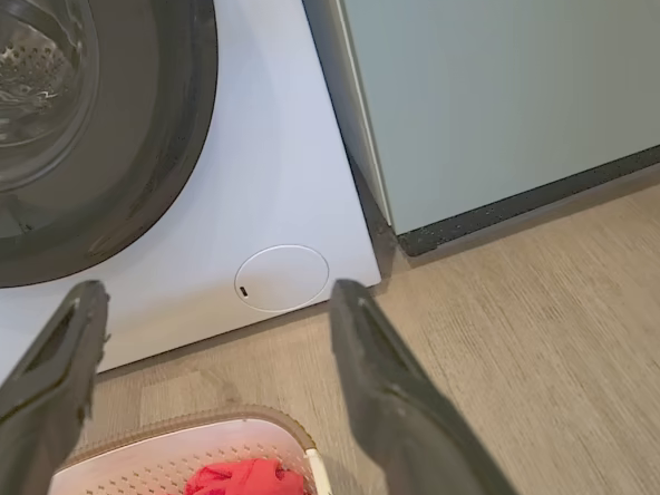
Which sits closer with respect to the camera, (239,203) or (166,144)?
(166,144)

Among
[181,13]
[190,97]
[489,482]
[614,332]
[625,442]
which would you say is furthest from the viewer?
[614,332]

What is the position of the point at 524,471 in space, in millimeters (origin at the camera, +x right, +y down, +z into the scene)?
(172, 202, 561)

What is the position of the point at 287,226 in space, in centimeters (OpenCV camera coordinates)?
(-4.7, -2.3, 60.7)

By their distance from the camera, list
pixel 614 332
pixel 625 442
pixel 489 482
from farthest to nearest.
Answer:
1. pixel 614 332
2. pixel 625 442
3. pixel 489 482

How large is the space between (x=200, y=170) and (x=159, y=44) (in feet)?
0.486

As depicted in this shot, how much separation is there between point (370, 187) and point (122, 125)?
0.950 ft

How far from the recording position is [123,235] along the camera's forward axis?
1.683ft

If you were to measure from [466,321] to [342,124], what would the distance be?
27.4 cm

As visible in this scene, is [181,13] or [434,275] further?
[434,275]

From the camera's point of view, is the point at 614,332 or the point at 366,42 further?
the point at 614,332

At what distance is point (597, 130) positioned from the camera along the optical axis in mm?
648

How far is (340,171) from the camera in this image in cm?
58.0

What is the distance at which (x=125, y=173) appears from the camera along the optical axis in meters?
0.477

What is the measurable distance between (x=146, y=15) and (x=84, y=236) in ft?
0.752

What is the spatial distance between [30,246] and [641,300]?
0.636 metres

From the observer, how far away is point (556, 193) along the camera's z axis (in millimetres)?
715

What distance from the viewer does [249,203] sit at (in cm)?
57.2

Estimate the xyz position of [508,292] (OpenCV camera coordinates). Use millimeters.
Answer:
(201, 50, 698)

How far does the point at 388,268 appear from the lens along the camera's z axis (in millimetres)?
760

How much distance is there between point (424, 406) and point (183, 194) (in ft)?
1.627

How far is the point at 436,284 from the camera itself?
73.0cm

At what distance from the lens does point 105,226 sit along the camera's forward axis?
503 mm
